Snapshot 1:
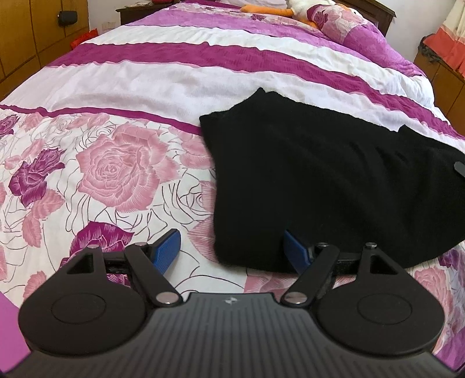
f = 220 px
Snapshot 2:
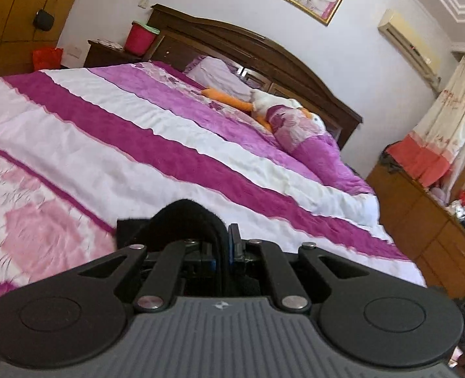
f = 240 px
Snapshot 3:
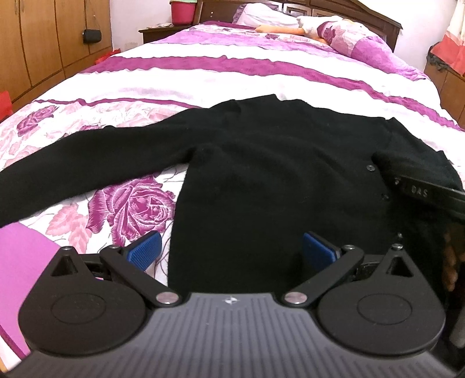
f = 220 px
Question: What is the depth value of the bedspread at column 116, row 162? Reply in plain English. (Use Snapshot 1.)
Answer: Its depth is about 21 cm.

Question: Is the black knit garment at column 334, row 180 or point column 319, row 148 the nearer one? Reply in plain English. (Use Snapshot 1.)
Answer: The black knit garment at column 334, row 180, by the look of it.

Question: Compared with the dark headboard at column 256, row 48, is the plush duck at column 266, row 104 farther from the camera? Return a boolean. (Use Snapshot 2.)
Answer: False

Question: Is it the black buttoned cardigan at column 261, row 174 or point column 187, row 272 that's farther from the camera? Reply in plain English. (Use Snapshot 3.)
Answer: The black buttoned cardigan at column 261, row 174 is deeper.

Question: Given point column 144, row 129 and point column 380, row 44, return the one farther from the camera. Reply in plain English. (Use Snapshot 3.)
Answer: It would be point column 380, row 44.

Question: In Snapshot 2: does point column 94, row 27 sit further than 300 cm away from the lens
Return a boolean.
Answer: False

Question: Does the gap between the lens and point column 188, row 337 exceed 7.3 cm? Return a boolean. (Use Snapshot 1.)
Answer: False

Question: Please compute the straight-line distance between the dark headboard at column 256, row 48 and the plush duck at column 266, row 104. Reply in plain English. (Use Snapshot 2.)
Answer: The distance is about 73 cm.

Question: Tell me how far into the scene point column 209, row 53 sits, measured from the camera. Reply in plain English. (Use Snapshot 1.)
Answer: Somewhere near 45 cm.

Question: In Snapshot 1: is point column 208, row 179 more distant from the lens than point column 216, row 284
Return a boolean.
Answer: True

